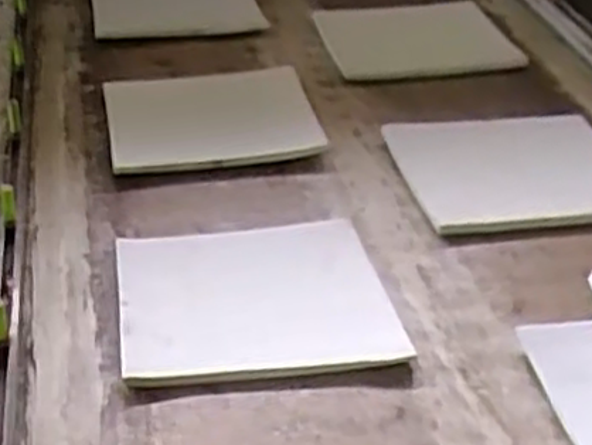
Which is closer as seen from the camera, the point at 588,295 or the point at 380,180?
the point at 588,295

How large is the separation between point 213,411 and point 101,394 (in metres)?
0.097

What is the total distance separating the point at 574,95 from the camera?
4.137 ft

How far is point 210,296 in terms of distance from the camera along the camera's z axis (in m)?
0.934

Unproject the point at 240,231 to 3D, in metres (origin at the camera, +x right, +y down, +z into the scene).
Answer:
(-0.060, 0.009, 1.018)

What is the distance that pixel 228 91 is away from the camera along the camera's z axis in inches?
47.50

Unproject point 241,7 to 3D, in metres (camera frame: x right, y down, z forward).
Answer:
(-0.079, -0.313, 1.386)

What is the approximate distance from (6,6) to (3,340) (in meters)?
0.721

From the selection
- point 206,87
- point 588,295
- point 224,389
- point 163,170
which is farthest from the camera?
point 206,87

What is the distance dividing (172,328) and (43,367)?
0.398ft

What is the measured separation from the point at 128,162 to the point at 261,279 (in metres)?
0.235

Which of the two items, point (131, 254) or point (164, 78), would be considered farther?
point (164, 78)

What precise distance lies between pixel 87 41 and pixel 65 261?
1.344 feet

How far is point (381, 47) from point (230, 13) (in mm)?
229

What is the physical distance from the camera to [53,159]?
111.6 centimetres

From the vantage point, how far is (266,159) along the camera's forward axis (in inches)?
43.94

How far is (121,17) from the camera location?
4.615 feet

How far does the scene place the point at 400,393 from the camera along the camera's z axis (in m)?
0.869

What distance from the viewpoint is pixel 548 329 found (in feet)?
3.038

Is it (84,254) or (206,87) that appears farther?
(206,87)

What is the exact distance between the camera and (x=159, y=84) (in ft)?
4.018

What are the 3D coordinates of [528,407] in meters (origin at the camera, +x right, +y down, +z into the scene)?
(0.196, 0.155, 0.861)

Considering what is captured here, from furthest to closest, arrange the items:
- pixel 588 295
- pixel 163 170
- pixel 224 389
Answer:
pixel 163 170 → pixel 588 295 → pixel 224 389
